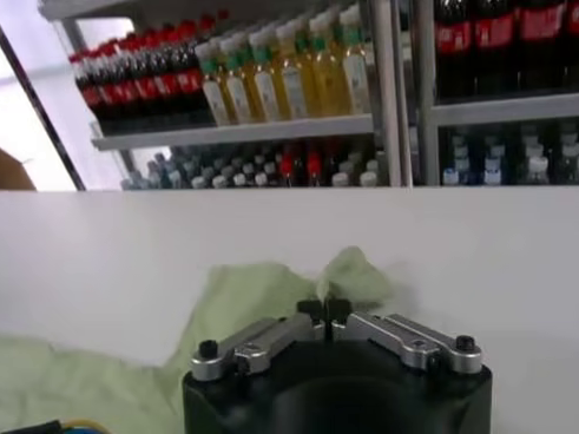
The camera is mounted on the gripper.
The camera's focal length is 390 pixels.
Point column 73, row 149 appears at a camera distance of 235.4 centimetres.
As far as I can tell, point column 264, row 228 is 37.5 centimetres from the camera.
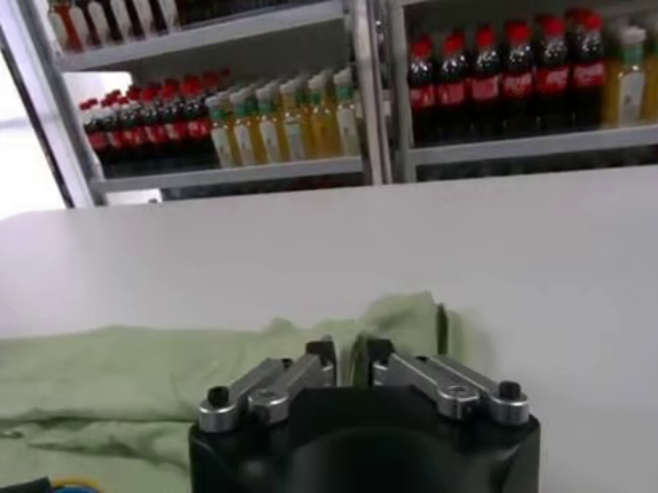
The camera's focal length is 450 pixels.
Point column 595, row 288 appears at a camera distance of 35.7 centimetres.
As far as I can tell, point column 146, row 445 is 26.3 centimetres from the camera.
